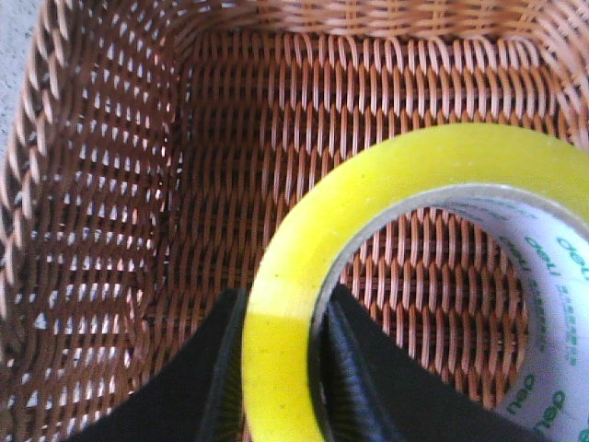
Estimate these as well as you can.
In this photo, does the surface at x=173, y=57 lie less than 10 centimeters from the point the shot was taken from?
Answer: No.
